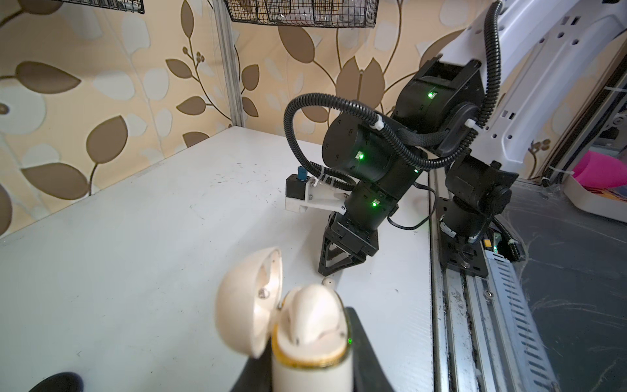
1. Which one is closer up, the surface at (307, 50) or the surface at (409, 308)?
The surface at (409, 308)
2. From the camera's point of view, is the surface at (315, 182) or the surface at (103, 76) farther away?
The surface at (103, 76)
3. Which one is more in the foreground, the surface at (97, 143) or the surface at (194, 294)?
The surface at (194, 294)
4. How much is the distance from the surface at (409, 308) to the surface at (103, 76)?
743 mm
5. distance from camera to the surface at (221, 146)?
701 mm
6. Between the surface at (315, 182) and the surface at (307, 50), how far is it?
546 mm
